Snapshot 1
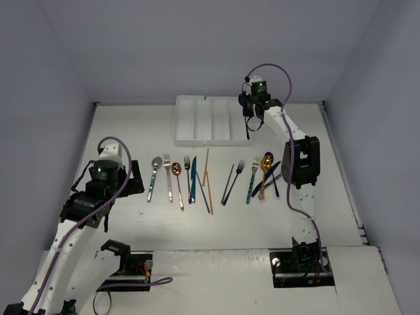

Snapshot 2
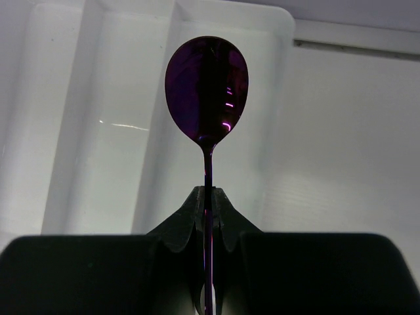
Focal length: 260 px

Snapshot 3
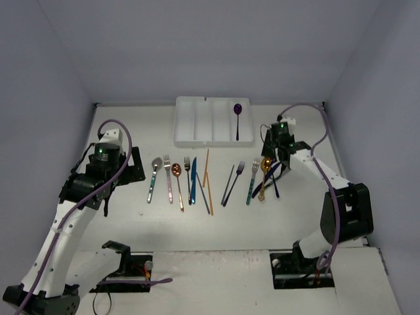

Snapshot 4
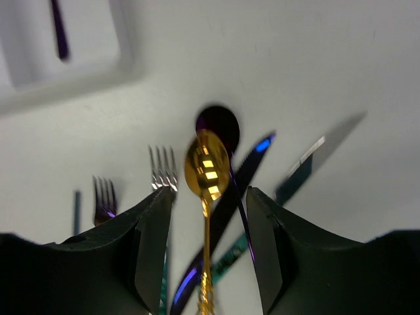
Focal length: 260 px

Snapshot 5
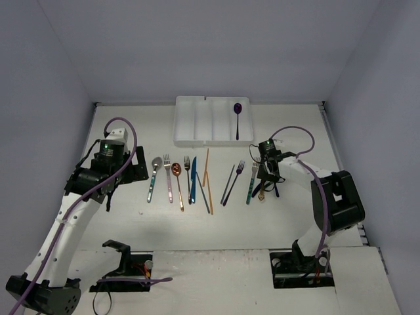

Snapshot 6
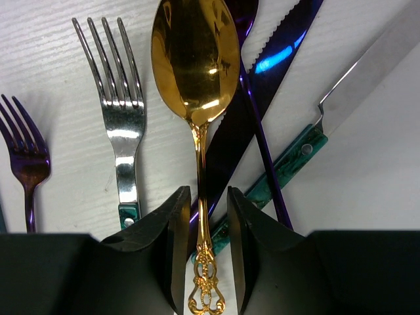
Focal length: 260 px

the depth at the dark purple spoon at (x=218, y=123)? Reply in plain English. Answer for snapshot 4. Its depth is about 0.239 m.
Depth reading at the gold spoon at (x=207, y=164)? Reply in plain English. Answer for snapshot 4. Estimated at 0.214 m.
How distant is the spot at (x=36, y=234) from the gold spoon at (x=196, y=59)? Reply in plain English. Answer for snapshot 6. Close to 0.107 m.
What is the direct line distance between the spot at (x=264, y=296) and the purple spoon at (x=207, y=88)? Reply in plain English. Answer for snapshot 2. 0.107 m
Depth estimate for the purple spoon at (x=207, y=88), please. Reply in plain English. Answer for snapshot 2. Approximately 0.124 m.
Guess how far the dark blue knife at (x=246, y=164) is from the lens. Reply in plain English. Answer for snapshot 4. Around 0.241 m.
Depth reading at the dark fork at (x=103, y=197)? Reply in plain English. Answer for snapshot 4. Estimated at 0.251 m.
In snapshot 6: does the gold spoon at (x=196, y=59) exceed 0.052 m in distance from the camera yes
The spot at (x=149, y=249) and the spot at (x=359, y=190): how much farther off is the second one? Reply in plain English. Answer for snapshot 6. Just about 0.096 m.
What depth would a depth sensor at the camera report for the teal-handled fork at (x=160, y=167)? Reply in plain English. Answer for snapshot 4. Maybe 0.247 m.
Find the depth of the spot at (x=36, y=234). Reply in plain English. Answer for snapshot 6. Around 0.034 m.
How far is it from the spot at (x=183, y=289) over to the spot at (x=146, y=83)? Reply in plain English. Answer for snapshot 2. approx 0.216 m
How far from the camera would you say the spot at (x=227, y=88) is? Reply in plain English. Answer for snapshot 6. About 0.129 m.
